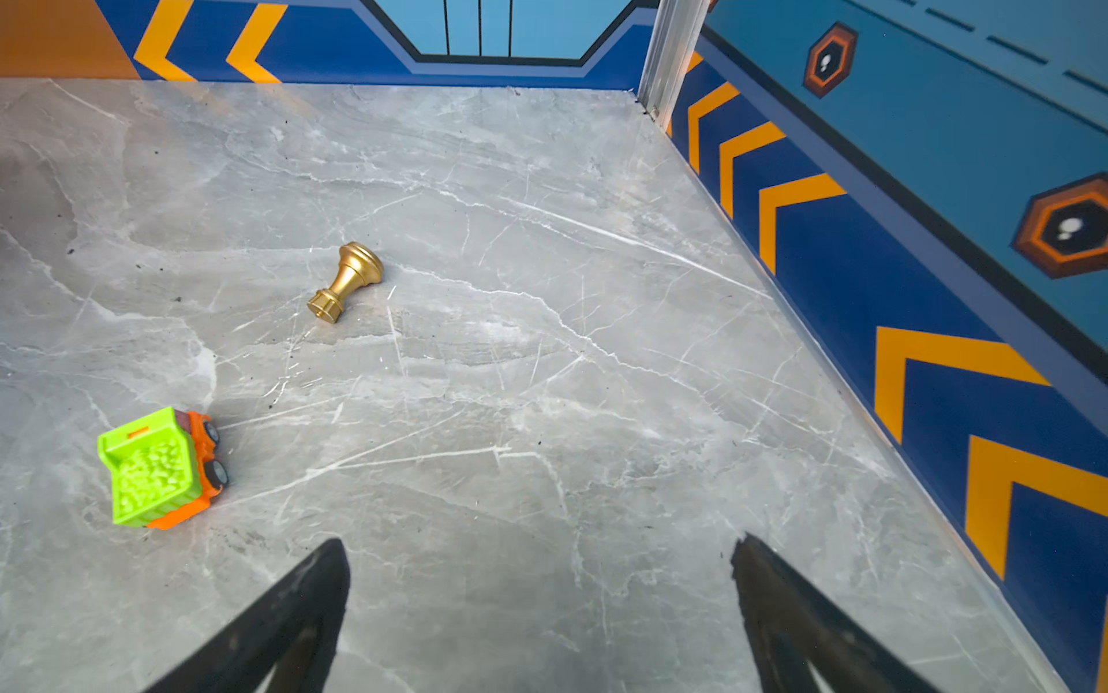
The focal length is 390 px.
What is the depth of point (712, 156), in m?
0.455
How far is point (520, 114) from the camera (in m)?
0.422
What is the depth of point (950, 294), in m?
0.247
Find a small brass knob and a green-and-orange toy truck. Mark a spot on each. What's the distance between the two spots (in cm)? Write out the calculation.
Small brass knob: at (347, 282), depth ≈ 24.0 cm
Green-and-orange toy truck: at (162, 468), depth ≈ 15.7 cm
Difference across the image ≈ 8.8 cm
Depth difference = 24.0 − 15.7 = 8.3 cm
Straight-line distance = √(difference across the image² + depth difference²) = √(8.8² + 8.3²) = 12.1 cm
